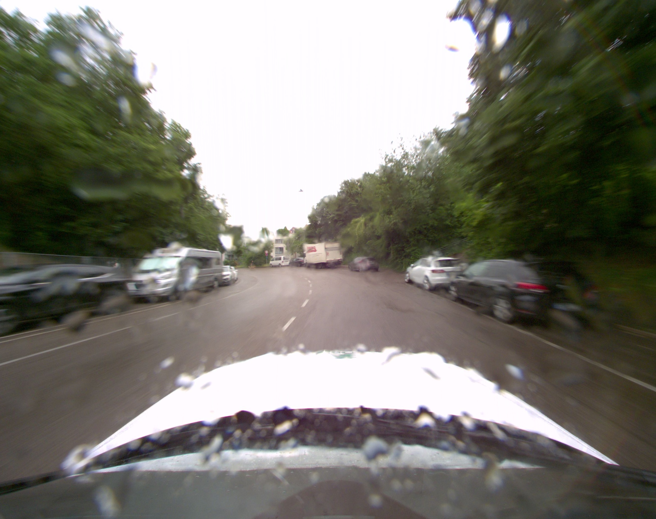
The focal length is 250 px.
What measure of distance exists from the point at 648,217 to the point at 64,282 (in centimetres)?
2142

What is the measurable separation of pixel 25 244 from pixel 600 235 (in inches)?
997

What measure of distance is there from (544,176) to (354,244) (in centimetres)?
2563

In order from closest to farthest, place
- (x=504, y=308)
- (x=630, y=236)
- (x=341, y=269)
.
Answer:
(x=504, y=308), (x=630, y=236), (x=341, y=269)

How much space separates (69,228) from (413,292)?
15251 millimetres

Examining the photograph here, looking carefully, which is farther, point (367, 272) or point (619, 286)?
point (367, 272)

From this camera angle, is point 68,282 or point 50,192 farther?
point 50,192

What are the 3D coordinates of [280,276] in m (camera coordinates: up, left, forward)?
(-1.83, 5.14, 24.25)

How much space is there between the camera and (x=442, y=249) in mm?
21251

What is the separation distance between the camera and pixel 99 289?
7.42m

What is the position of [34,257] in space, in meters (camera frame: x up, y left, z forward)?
(0.01, 13.05, 10.75)

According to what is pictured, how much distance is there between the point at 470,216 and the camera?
46.9 ft

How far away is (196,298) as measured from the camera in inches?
432

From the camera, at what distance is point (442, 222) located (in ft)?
67.1

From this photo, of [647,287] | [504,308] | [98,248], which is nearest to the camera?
[504,308]

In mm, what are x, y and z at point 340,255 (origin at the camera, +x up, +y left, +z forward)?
(355, -963, 32358)

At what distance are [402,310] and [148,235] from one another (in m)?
14.3

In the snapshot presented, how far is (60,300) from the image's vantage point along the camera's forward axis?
648cm

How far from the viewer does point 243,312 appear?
7.29m

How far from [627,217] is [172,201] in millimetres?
23727

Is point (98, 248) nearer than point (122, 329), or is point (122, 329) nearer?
point (122, 329)

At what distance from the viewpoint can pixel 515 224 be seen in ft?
41.0

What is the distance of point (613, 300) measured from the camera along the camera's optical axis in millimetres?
6839
